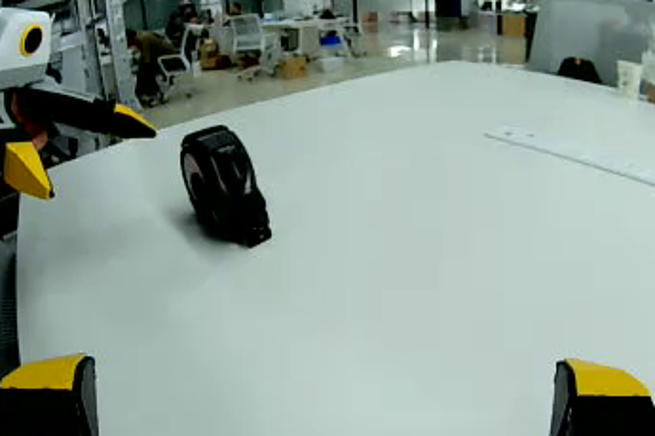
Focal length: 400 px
Question: Sanity check: how long is the tape measure at (228, 184) really in millimetres? Roughly is fine. Leave out the unit.
Answer: 101

Question: Estimate the camera's range to the tape measure at (228, 184). Use millimetres. Roughly is fine. Leave out the unit.
Answer: 315

